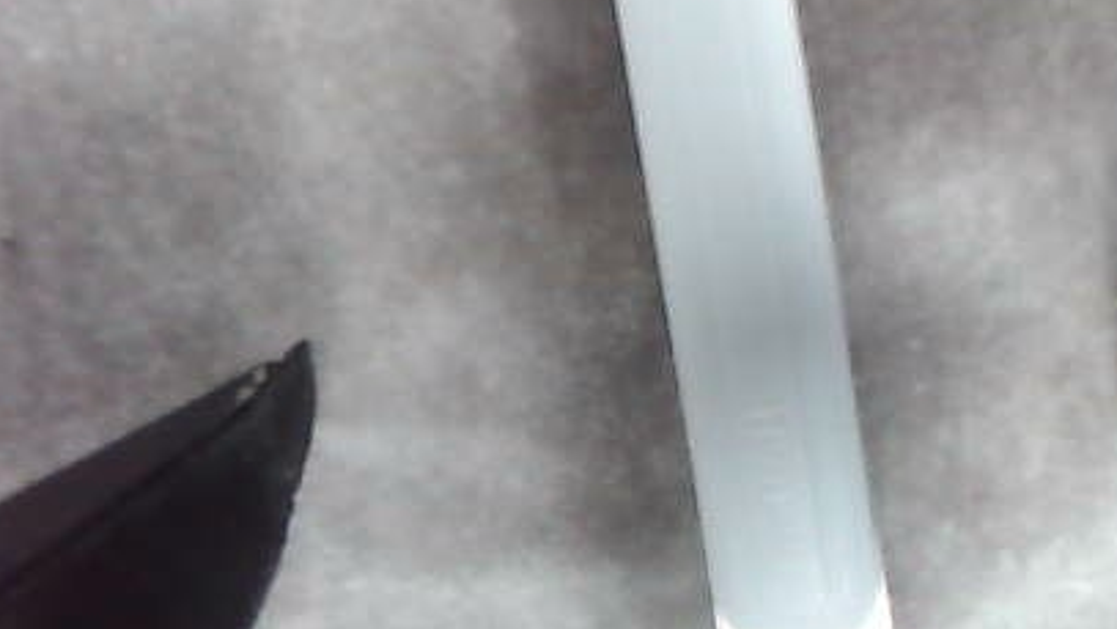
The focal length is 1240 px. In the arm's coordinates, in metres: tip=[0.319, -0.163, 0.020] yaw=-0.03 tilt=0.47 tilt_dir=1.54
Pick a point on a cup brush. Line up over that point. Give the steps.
Cup brush: pixel (706, 105)
Going straight down, the gripper lands at: (739, 385)
Gap right in the image ≈ -0.003 m
Gap up in the image ≈ 0.029 m
Image right, in the arm's axes = (cos(yaw), sin(yaw)) = (cos(-0.03), sin(-0.03)) = (1.000, -0.030)
Image up, in the arm's axes = (-sin(yaw), cos(yaw)) = (0.030, 1.000)
Move = gap right * image right + gap up * image up = -0.003 * (1.000, -0.030) + 0.029 * (0.030, 1.000) = (-0.002, 0.029) m
Target = tip + move = (0.319, -0.163) + (-0.002, 0.029) = (0.317, -0.134) m
Length of the move = sqrt((-0.002)^2 + 0.029^2) = 0.029 m
Lined up already (within 0.02 m)? 0.029 >= 0.02, so no
